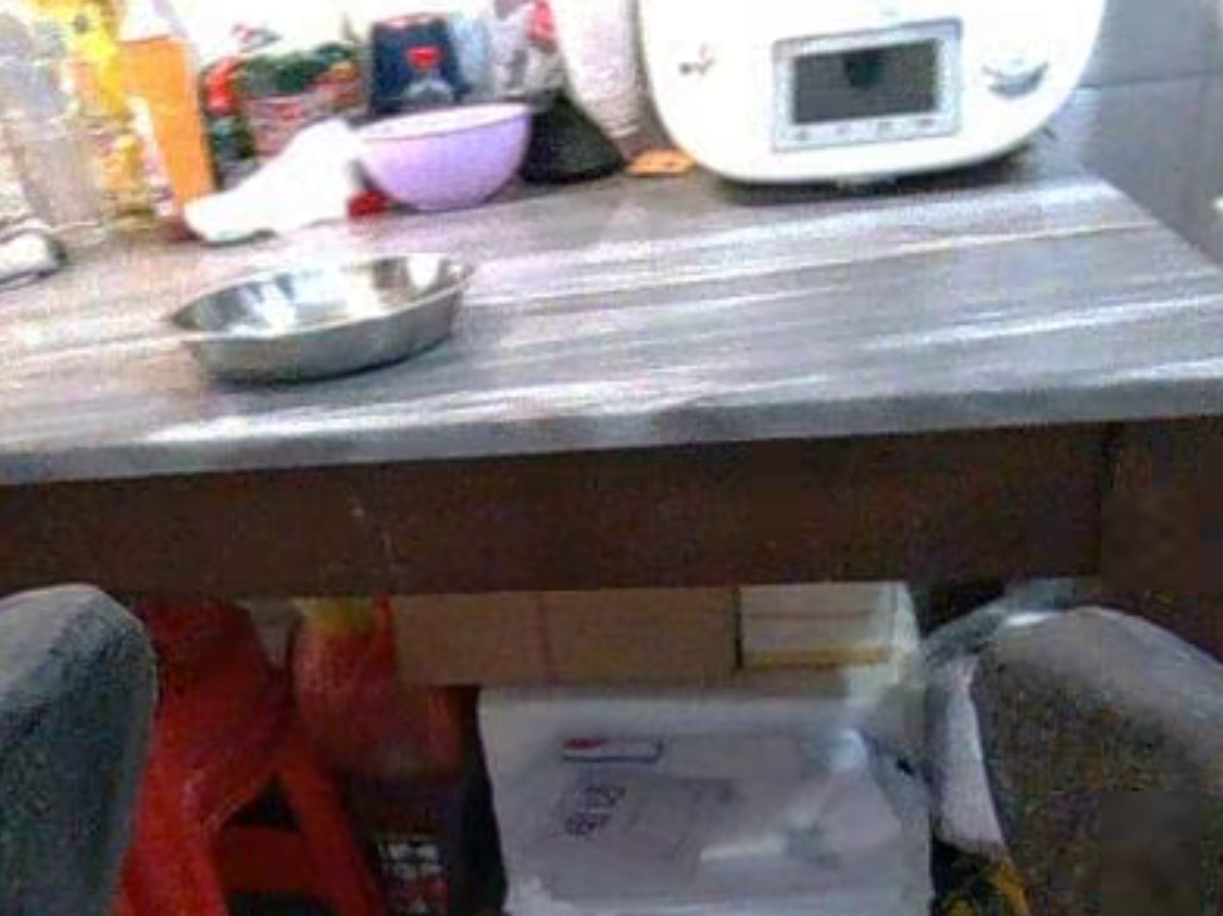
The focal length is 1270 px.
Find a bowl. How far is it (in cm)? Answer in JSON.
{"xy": [433, 157], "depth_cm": 94.0}
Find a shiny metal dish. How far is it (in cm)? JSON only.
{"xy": [336, 342], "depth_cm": 56.8}
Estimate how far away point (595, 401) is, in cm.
50.8
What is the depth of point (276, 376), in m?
0.59
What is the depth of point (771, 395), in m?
0.49
